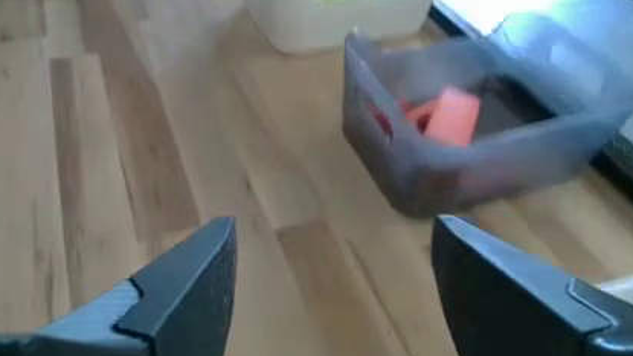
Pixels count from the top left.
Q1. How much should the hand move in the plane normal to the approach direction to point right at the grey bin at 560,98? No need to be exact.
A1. Move the gripper 22 centimetres to the right and 5 centimetres down.

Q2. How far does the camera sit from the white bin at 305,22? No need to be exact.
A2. Maybe 47 centimetres.

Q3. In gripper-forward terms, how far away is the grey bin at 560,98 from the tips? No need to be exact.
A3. Close to 32 centimetres.

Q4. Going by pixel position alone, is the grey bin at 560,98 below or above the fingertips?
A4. The grey bin at 560,98 appears above the fingertips in the shot.

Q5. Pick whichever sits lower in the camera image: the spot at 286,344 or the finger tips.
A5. In the camera image, the spot at 286,344 appears lower than the finger tips.

